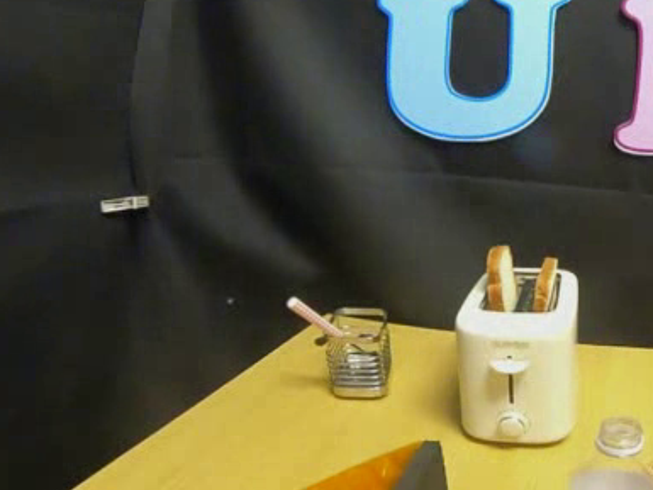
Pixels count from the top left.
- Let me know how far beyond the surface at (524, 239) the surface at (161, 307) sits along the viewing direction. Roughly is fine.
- Just about 0.21 metres.
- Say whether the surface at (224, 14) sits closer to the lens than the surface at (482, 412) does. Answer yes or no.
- No.
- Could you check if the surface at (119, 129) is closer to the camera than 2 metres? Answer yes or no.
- Yes.
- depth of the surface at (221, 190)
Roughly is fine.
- Roughly 1.00 metres from the viewpoint.
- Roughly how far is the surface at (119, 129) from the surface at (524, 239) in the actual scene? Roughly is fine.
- Straight line: 0.74 metres.
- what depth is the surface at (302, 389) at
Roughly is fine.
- 0.70 metres, roughly.
